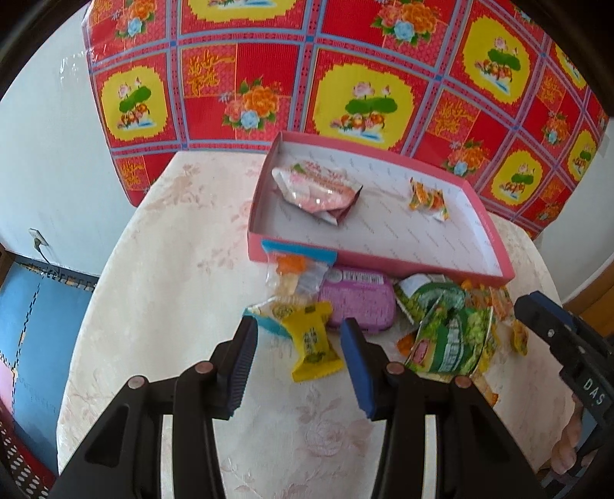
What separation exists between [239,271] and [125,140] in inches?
11.15

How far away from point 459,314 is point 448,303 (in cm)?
1.6

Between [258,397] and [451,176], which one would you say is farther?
[451,176]

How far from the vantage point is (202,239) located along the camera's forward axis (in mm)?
188

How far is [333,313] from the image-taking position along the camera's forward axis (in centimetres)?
14.9

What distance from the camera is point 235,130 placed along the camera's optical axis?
0.252 meters

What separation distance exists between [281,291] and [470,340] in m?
0.133

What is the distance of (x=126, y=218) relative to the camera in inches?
15.05

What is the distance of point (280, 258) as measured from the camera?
0.522 ft

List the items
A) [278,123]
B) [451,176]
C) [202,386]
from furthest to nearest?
[451,176] > [278,123] > [202,386]

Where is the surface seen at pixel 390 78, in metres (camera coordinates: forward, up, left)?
(0.184, 0.201, -0.102)

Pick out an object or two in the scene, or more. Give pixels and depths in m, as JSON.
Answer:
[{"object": "pink box", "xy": [383, 260], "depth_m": 0.164}, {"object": "yellow snack", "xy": [313, 346], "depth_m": 0.130}]

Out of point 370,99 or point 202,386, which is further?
point 370,99

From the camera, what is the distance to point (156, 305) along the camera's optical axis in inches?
5.81

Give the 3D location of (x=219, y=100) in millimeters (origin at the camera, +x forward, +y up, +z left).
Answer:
(214, 187, 90)

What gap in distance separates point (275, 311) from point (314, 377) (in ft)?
0.164

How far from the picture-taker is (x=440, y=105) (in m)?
0.196

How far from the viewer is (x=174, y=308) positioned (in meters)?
0.150
